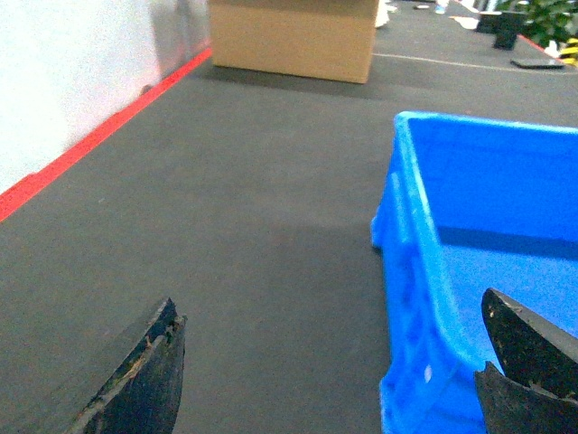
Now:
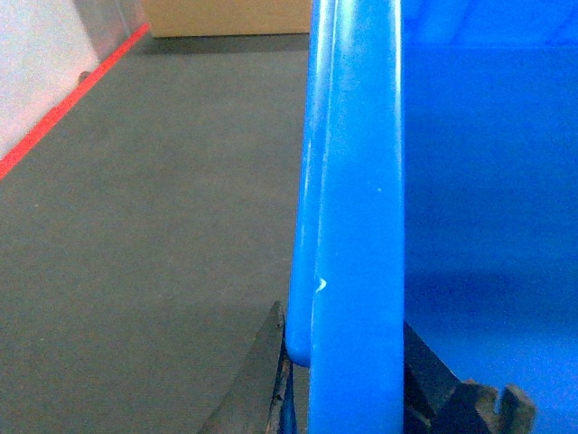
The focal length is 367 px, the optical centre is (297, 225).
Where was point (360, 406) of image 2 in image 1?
moved
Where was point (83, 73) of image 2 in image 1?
[146, 86]
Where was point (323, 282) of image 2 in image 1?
moved
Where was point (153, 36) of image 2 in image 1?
[213, 64]
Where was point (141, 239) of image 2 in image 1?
[207, 247]
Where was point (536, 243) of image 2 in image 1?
out of view
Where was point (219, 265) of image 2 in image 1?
[288, 284]
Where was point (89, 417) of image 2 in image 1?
out of view
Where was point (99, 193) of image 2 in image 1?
[164, 198]
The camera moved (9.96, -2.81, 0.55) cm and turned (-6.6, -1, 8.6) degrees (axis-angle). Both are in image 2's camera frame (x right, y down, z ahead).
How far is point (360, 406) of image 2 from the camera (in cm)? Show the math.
Match in image 1: it moved, so can't triangulate
Estimated depth ~ 6.2 cm
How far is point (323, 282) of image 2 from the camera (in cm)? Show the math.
Match in image 1: it moved, so can't triangulate
Estimated depth ~ 6.5 cm
